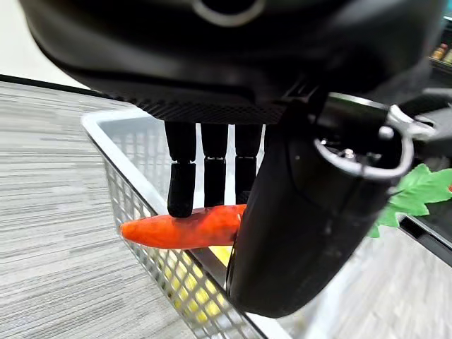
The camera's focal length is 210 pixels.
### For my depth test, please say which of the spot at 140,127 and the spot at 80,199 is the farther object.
The more distant is the spot at 80,199.

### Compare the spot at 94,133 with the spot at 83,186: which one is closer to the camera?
The spot at 94,133 is closest.

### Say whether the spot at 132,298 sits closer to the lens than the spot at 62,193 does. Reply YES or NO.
YES.

